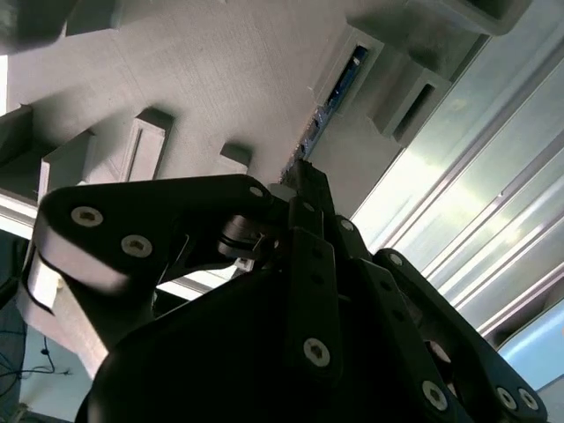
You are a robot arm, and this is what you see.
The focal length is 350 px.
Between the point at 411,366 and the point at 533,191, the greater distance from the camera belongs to the point at 533,191.
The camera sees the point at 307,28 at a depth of 166 mm.
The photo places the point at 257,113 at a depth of 189 mm.
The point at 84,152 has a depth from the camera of 201 mm.
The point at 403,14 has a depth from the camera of 162 mm.
